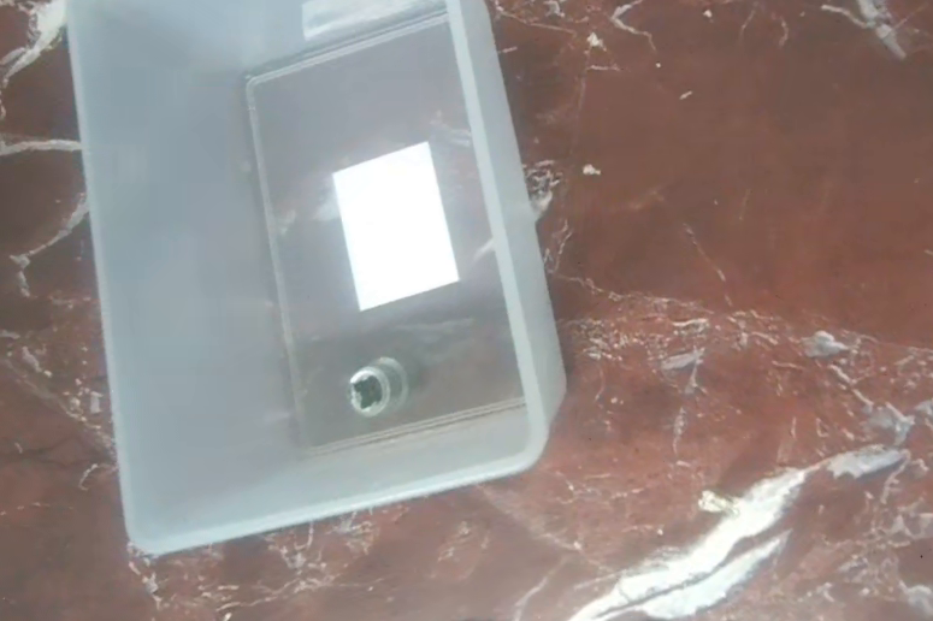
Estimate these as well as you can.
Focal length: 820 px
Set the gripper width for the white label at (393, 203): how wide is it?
Approx. 3.5 cm

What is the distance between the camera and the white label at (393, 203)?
Approx. 27.4 cm

